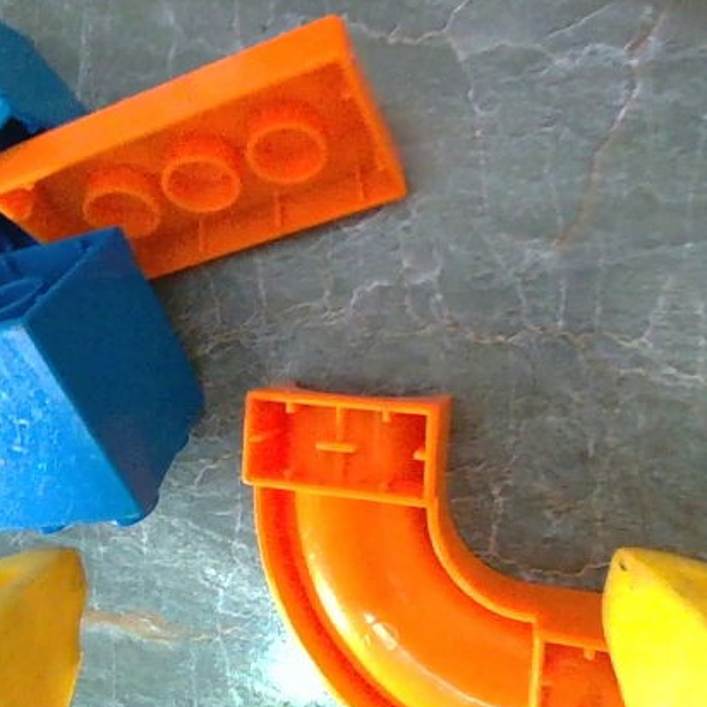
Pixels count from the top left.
Q1. Give me the in-plane correction for aiming the gripper at the orange arch located at 364,584.
A1. 3 millimetres to the right, 14 millimetres down

Q2. Distance and direction, both horizontal and vertical, from the gripper's aim to the upturned orange plate located at 199,155?
A2. 23 millimetres to the left, 51 millimetres up

Q3. What's the distance from the claw tips to the blue brick located at 28,378?
A3. 53 millimetres

Q4. Tool tip moves 20 millimetres along its heading. Still short of the upturned orange plate located at 199,155 afterwards? (yes/no)
A4. Yes

Q5. please estimate depth for the orange arch located at 364,584
A5. 111 millimetres

